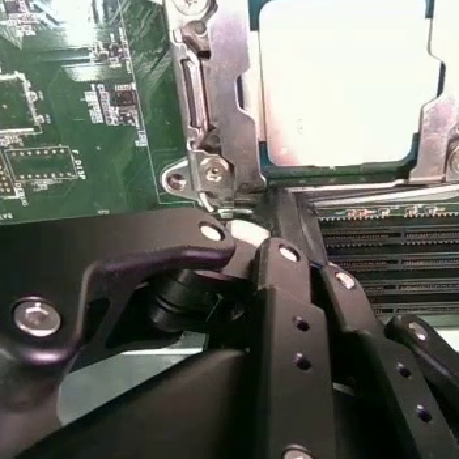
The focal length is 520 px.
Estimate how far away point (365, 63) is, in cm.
12.7
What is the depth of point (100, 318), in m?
0.094
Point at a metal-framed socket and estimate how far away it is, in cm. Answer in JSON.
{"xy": [203, 134], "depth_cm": 14.2}
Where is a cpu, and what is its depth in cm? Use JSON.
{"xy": [343, 73], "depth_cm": 12.8}
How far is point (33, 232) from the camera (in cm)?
8.5
